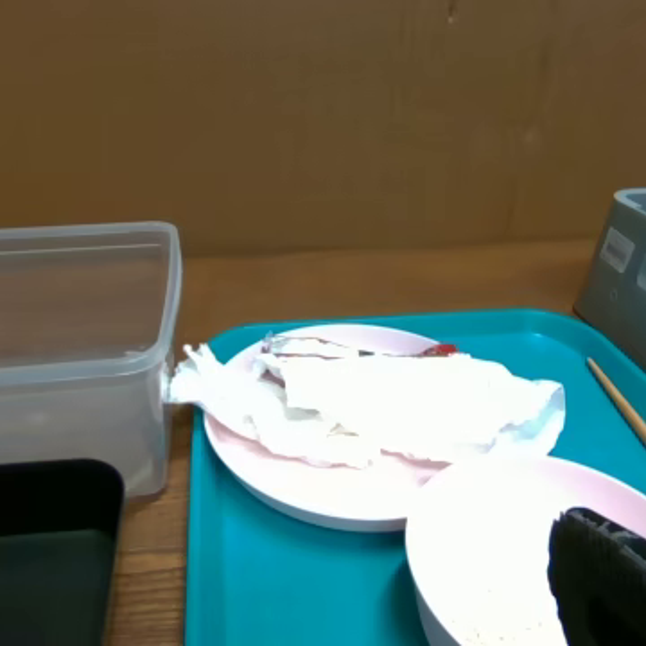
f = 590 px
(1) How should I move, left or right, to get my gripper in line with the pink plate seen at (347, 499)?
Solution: Right.
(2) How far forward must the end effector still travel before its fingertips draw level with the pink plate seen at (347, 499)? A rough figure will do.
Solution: About 16 cm.
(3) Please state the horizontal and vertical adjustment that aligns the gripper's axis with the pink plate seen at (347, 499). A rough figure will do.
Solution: 4 cm to the right, 15 cm down.
